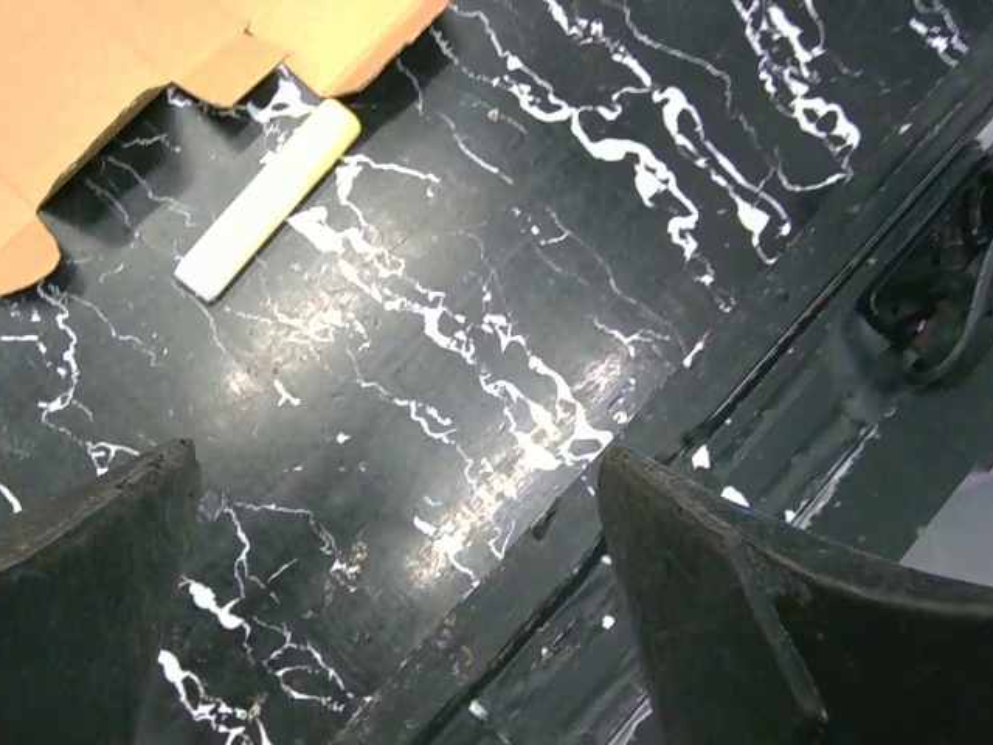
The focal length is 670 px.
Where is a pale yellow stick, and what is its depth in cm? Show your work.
Position in the image: (301, 162)
Endpoints: (191, 288), (347, 109)
Apparent span = √((347 − 191)² + (288 − 109)²) = 237 px
Actual span ≈ 11.6 cm
Distance from the camera = focal length × actual span ÷ apparent span = 670 × 11.6 ÷ 237 = 32.8 cm
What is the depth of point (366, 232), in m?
0.340
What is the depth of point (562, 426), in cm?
34.0
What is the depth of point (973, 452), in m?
0.363
